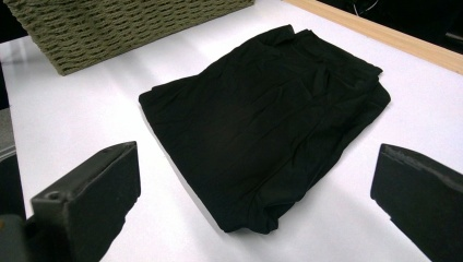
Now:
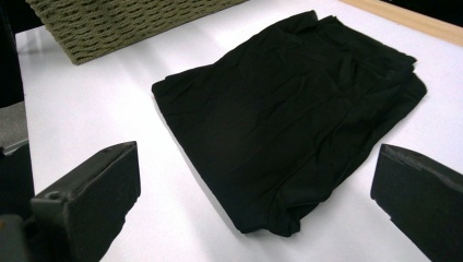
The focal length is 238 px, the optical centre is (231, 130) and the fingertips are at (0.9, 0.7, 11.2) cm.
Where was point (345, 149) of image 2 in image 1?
[318, 153]
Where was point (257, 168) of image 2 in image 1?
[238, 172]
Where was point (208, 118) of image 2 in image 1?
[193, 127]
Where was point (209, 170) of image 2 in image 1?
[194, 175]
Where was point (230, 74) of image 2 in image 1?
[214, 85]
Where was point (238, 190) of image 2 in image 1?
[221, 193]
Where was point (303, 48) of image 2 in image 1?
[280, 60]
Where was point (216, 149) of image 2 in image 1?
[201, 155]
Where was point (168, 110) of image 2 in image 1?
[155, 120]
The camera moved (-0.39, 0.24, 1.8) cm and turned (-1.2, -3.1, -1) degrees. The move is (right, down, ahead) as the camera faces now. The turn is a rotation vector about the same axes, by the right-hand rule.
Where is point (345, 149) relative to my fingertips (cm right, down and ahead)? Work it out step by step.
Match in image 1: (318, 153)
Lens distortion: small
Corrected for the turn = (318, 153) rotated by (1.2, 3.1, 1) degrees = (332, 150)
Disparity in x = 332 − 345 = -13 px
Pixels from centre = 332 − 231 = 101 px
Depth = (focal length × move right − pixels from centre × move ahead) / disparity = (238 × (-0.39) − 101 × 1.8) / (-13) = (-92.82 − 181.8) / (-13) = -274.62 / (-13) = 21.1 cm
Right of the camera ≈ 10.3 cm
Down from the camera ≈ 1.6 cm
From the fingertips = (right, down, depth) − fingertips = (10.3, 1.6, 21.1) − (0.9, 0.7, 11.2) = (9.4, 0.9, 9.9) cm
Between the fingers? no
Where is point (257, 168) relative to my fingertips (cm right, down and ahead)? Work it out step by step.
Match in image 1: (238, 172)
Lens distortion: small
Corrected for the turn = (238, 172) rotated by (1.2, 3.1, 1) degrees = (250, 167)
Disparity in x = 250 − 257 = -7 px, too small to triangulate
Estimated depth ≈ 20.2 cm
Right of the camera = (x − centre x) × depth / focal length = (257 − 231) × 20.2 / 238 = 2.2 cm
Down from the camera = (y − centre y) × depth / focal length = (168 − 130) × 20.2 / 238 = 3.2 cm
From the fingertips = (right, down, depth) − fingertips = (2.2, 3.2, 20.2) − (0.9, 0.7, 11.2) = (1.3, 2.5, 9.0) cm
Between the fingers? no
